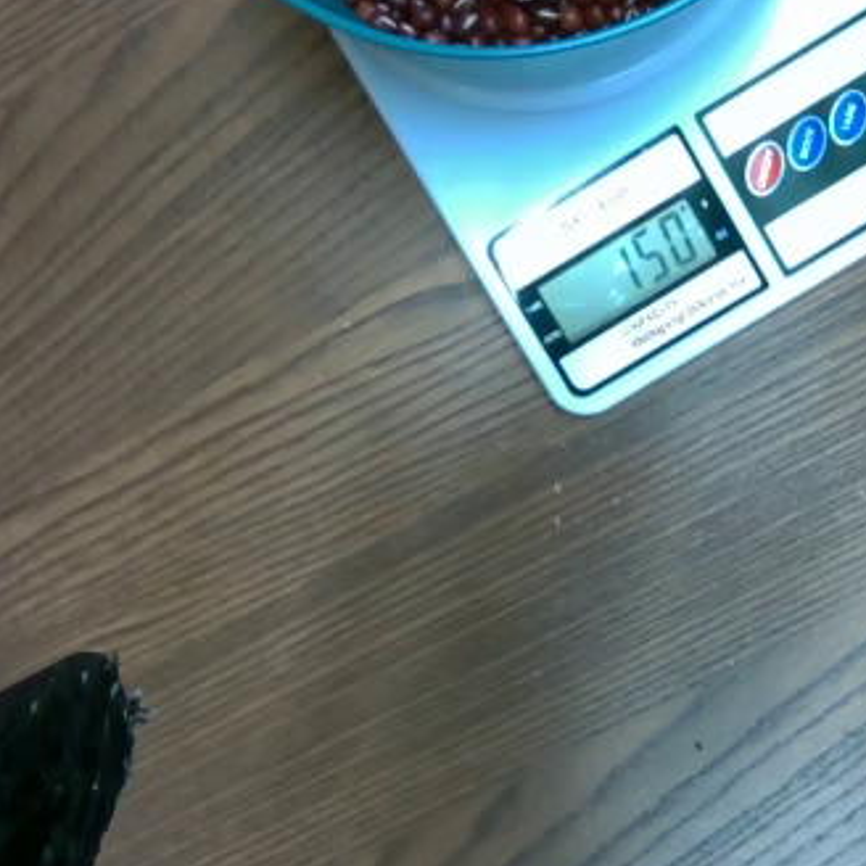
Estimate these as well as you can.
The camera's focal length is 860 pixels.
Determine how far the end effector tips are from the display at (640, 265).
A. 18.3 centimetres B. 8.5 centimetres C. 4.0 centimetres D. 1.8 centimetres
A.
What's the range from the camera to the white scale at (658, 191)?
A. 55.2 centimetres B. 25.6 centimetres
B.
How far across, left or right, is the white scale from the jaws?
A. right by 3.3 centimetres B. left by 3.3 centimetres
A.
